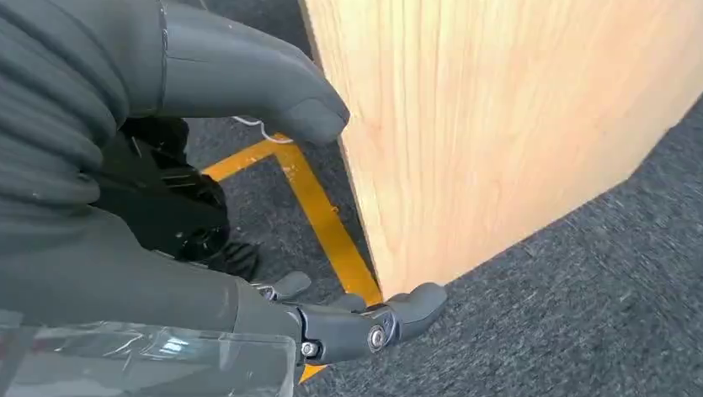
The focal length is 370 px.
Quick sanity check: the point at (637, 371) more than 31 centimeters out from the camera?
Yep
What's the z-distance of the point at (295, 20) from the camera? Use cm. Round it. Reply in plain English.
That's 127 centimeters.
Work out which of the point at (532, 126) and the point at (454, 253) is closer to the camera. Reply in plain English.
The point at (532, 126), it seems.
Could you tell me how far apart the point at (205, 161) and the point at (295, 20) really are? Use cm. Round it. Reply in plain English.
approx 62 centimeters
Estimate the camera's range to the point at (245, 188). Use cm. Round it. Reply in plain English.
Close to 94 centimeters.
